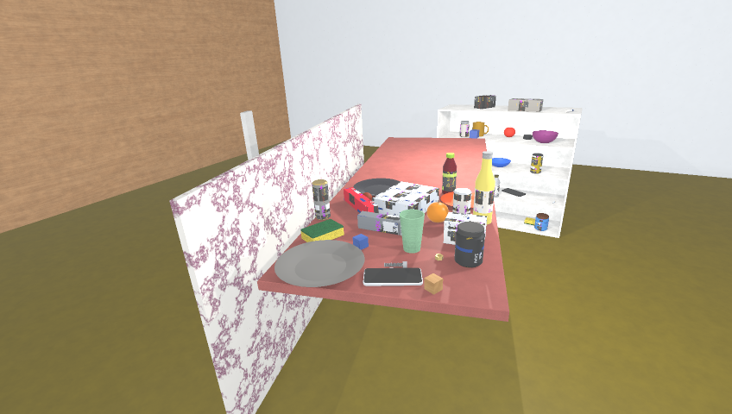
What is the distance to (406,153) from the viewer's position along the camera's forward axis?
2.052 meters

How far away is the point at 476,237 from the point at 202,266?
73.7 centimetres

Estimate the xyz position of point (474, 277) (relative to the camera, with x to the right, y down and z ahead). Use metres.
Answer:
(0.271, 0.176, 0.932)

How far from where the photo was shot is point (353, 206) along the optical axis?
1.375 metres

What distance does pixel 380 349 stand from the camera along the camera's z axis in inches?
63.01

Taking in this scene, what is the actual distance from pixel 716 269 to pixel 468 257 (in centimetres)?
198.1

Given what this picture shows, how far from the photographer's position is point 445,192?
145.7cm

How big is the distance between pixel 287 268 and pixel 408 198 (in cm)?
50.2

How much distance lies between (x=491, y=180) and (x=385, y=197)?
358 mm

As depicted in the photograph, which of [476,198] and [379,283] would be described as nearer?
[379,283]

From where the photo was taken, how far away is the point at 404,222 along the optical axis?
101.9 cm

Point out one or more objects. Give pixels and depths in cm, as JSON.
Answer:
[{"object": "cup", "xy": [412, 229], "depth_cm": 101.8}, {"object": "plate", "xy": [375, 185], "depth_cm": 158.1}, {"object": "box", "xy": [379, 222], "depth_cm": 117.5}, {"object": "bottle", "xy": [484, 188], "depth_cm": 115.5}]

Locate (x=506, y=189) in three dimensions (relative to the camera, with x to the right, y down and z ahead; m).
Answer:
(1.019, -0.129, 2.706)

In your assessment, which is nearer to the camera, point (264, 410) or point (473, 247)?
point (473, 247)

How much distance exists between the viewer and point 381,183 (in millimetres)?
1596

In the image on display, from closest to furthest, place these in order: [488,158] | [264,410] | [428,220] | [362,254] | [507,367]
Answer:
[362,254] → [488,158] → [428,220] → [264,410] → [507,367]

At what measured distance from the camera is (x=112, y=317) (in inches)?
74.14

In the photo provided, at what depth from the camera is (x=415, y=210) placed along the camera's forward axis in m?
1.061
